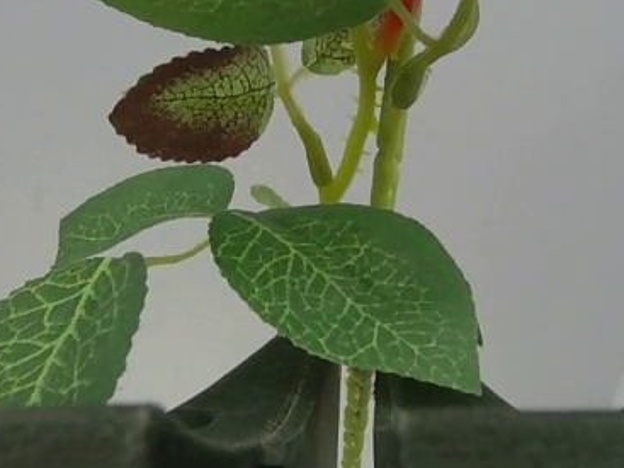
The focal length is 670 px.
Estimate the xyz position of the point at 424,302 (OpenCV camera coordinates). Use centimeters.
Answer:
(1.6, 0.9, 9.3)

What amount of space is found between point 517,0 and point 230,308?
0.332 meters

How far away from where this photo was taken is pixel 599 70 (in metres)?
0.498

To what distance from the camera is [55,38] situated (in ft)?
1.508

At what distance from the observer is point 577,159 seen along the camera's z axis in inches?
20.87

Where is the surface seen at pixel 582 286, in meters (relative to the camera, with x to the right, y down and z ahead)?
(0.247, 0.049, 0.589)

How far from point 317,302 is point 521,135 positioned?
0.464 metres

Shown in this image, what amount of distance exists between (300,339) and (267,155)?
425mm

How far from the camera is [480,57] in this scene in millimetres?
486

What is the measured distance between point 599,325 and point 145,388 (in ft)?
1.367

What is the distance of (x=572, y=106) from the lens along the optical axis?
1.670ft

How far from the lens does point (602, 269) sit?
1.912 ft

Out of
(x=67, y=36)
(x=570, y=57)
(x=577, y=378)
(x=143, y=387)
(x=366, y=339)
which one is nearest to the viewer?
(x=366, y=339)

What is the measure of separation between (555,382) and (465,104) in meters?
0.307

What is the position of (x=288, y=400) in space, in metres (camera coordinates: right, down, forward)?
(-0.003, 0.020, 0.083)

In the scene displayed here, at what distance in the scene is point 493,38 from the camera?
1.578ft

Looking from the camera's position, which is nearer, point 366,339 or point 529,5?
point 366,339

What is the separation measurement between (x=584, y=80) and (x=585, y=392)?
0.324 meters

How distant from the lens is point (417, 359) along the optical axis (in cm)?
8.5

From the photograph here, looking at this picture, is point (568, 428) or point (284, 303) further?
point (284, 303)

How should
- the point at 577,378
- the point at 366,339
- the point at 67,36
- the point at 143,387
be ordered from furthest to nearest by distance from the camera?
the point at 577,378 → the point at 143,387 → the point at 67,36 → the point at 366,339

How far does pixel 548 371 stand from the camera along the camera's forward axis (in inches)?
24.90

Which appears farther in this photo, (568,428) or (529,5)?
(529,5)
